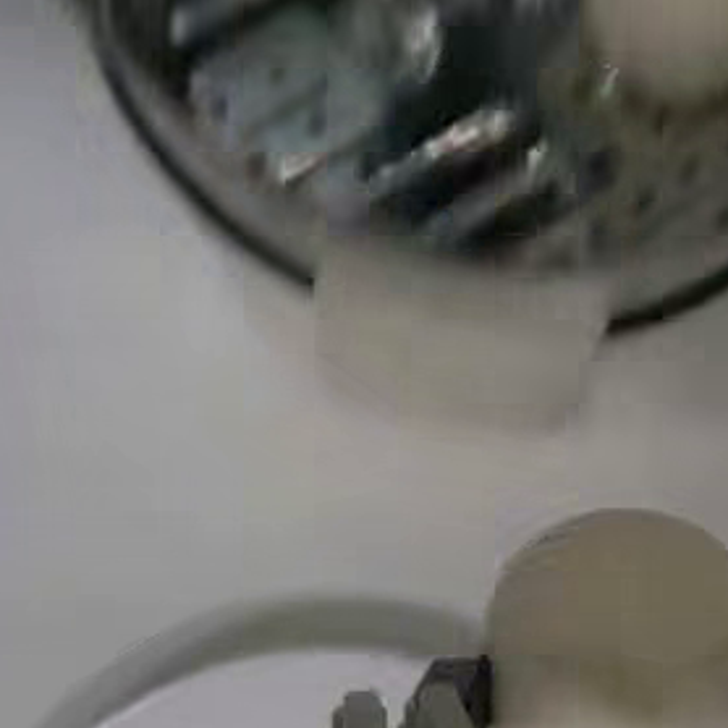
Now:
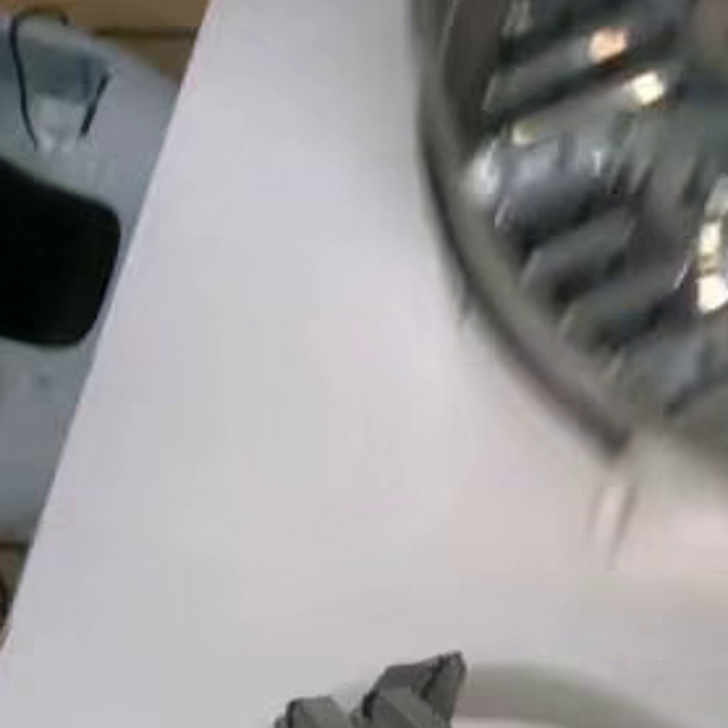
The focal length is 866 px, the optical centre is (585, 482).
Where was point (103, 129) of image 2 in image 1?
out of view
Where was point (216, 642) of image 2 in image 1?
out of view
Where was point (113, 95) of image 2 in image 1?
out of view
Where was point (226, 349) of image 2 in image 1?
out of view
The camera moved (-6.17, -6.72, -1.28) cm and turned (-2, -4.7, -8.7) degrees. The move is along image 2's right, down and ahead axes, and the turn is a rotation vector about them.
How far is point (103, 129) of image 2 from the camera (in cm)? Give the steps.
Same point in image 1: out of view, so can't triangulate
Depth ≈ 99.8 cm
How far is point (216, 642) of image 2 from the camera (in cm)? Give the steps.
Same point in image 1: out of view, so can't triangulate
Depth ≈ 42.2 cm
